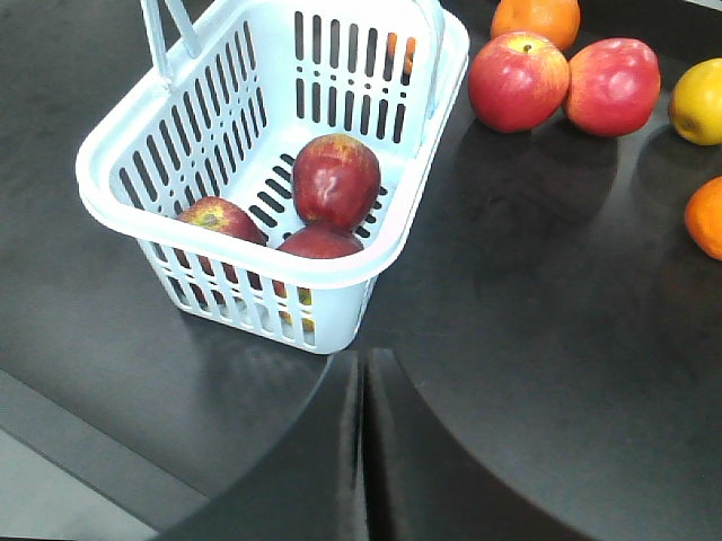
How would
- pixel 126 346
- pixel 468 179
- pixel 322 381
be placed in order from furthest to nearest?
1. pixel 468 179
2. pixel 126 346
3. pixel 322 381

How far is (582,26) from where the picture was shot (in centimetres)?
71.3

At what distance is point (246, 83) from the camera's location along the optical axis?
49.0 cm

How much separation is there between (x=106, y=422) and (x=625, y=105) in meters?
0.522

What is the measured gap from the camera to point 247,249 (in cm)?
30.2

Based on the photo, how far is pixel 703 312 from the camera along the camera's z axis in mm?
471

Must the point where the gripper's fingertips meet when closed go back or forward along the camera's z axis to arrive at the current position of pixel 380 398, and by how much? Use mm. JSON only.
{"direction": "back", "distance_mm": 27}

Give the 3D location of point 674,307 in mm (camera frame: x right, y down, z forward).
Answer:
(263, 42, 473)

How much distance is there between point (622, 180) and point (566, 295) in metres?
0.163

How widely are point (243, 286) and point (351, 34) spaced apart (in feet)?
0.834

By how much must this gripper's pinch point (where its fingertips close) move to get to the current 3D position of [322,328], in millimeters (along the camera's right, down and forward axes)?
(-28, 20, 267)

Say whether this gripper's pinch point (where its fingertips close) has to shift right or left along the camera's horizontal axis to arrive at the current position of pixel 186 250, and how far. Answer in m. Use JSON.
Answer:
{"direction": "left", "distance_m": 0.102}

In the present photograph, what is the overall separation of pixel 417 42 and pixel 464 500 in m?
0.449

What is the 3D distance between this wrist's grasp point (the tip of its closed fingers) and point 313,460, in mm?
46

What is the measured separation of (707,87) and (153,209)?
524 mm

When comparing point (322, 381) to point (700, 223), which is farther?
point (700, 223)

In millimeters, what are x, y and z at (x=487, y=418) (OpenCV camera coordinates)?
(92, 118, 406)

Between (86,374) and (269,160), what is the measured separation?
0.824 feet

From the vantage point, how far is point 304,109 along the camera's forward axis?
553 mm

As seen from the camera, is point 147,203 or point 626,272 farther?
point 626,272

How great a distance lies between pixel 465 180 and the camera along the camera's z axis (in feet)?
1.797

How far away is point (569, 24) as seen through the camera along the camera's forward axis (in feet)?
1.986

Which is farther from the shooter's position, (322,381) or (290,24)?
(290,24)

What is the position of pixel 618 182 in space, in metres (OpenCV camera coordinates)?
(0.256, -0.075, 0.558)

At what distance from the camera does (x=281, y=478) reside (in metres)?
0.070

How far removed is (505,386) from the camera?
1.382ft

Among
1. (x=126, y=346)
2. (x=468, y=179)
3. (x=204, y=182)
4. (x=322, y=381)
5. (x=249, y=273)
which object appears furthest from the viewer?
(x=468, y=179)
